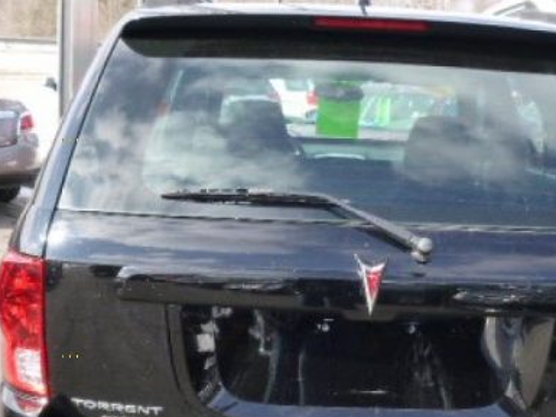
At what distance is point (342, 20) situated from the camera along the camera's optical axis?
2.51 m

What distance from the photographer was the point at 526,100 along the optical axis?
2519 millimetres

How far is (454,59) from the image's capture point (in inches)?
99.6

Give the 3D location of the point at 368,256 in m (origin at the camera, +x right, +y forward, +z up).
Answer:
(0.22, 2.13, -0.11)

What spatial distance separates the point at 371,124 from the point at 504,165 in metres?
0.68

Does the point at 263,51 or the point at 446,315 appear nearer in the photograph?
the point at 446,315

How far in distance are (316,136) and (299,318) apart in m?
0.98

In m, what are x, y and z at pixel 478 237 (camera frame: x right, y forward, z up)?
(0.49, 2.18, -0.07)

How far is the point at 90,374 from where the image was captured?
220 cm

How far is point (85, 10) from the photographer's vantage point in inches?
412

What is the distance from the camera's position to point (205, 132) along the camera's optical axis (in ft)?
8.03

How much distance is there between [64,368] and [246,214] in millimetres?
583

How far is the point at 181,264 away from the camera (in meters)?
2.14

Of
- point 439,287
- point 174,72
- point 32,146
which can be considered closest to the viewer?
point 439,287

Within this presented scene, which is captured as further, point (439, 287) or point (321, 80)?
point (321, 80)

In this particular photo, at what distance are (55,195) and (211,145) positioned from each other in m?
0.42

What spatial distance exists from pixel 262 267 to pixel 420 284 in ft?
1.24

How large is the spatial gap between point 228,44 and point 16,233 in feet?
2.53

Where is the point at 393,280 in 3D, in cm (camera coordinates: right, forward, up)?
(27, 209, -17)

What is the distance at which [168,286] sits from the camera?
7.02 ft

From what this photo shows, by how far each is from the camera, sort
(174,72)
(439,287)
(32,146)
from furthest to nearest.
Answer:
(32,146)
(174,72)
(439,287)

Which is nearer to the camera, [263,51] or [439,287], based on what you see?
[439,287]

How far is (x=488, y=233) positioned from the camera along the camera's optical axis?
7.19ft
